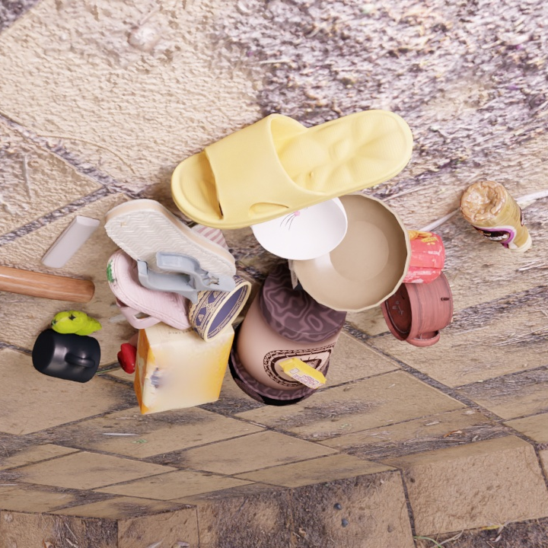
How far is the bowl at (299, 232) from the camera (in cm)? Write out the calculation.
Edges: (261, 245), (346, 216)
True size ~ 11.2 cm
Size in pixels = sqrt((346 - 261)**2 + (245 - 216)**2) = 90 px
Focal length ~ 700 px
Distance from the camera = focal length * true size / size in pixels = 700 * 11.2 / 90 = 87.1 cm
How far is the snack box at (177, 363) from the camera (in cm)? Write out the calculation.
Edges: (135, 367), (227, 367)
True size ~ 15.6 cm
Size in pixels = 227 - 135 = 92 px
Distance from the camera = focal length * true size / size in pixels = 700 * 15.6 / 92 = 118.7 cm
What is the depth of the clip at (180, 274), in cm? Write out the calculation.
Edges: (137, 260), (231, 291)
True size ~ 13.3 cm
Size in pixels = sqrt((231 - 137)**2 + (291 - 260)**2) = 99 px
Distance from the camera = focal length * true size / size in pixels = 700 * 13.3 / 99 = 94.0 cm
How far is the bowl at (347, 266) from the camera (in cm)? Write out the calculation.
Edges: (390, 208), (317, 302)
True size ~ 15.4 cm
Size in pixels = sqrt((390 - 317)**2 + (302 - 208)**2) = 119 px
Distance from the camera = focal length * true size / size in pixels = 700 * 15.4 / 119 = 90.6 cm
